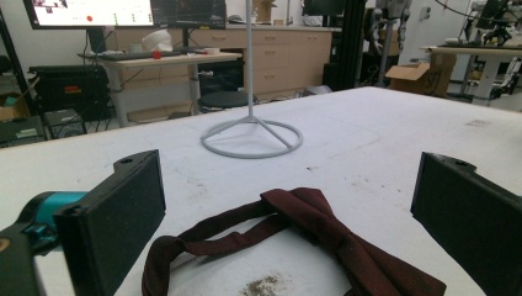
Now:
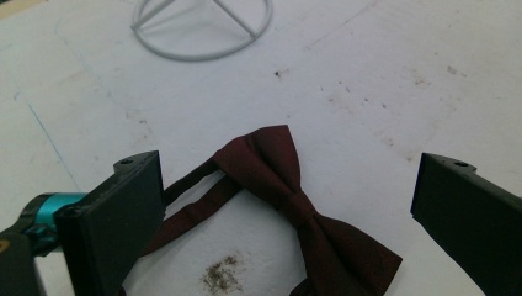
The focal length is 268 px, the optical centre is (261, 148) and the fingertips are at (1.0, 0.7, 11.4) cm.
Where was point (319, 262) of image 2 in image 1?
[362, 267]
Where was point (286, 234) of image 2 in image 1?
[325, 264]
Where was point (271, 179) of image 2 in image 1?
[310, 208]
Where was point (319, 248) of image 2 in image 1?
[360, 255]
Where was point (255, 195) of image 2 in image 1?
[295, 231]
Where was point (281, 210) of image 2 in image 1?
[319, 243]
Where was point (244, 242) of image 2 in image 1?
[284, 267]
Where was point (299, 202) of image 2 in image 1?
[336, 224]
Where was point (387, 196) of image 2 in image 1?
[417, 245]
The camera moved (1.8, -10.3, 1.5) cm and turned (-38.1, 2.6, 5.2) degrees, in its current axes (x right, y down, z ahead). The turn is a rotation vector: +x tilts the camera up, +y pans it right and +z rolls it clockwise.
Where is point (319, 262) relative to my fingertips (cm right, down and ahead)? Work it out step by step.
In image 1: (362, 267)
Lens distortion: small
Without the rotation = (362, 267) rotated by (38.1, -2.6, -5.2) degrees = (345, 72)
Parallax in y = 72 - 262 = -190 px
Pixels from centre = 72 - 148 = -76 px
Depth = (focal length * move down - pixels from centre * move ahead) / parallax = (268 * (-10.3) - (-76) * 1.5) / (-190) = (-2760.4 - (-114)) / (-190) = -2646.4 / (-190) = 13.9 cm
Right of the camera = (x - centre x) * depth / focal length = (319 - 261) * 13.9 / 268 = 3.0 cm
Down from the camera = (y - centre y) * depth / focal length = (262 - 148) * 13.9 / 268 = 5.9 cm
Offset = (right, down, depth) - fingertips = (3.0, 5.9, 13.9) - (1.0, 0.7, 11.4) = (2.0, 5.2, 2.5) cm
Between the fingers? no
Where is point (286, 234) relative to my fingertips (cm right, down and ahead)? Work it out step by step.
In image 1: (325, 264)
Lens distortion: small
Without the rotation = (325, 264) rotated by (38.1, -2.6, -5.2) degrees = (311, 72)
Parallax in y = 72 - 234 = -162 px
Pixels from centre = 72 - 148 = -76 px
Depth = (focal length * move down - pixels from centre * move ahead) / parallax = (268 * (-10.3) - (-76) * 1.5) / (-162) = (-2760.4 - (-114)) / (-162) = -2646.4 / (-162) = 16.3 cm
Right of the camera = (x - centre x) * depth / focal length = (286 - 261) * 16.3 / 268 = 1.5 cm
Down from the camera = (y - centre y) * depth / focal length = (234 - 148) * 16.3 / 268 = 5.2 cm
Offset = (right, down, depth) - fingertips = (1.5, 5.2, 16.3) - (1.0, 0.7, 11.4) = (0.5, 4.5, 4.9) cm
Between the fingers? no
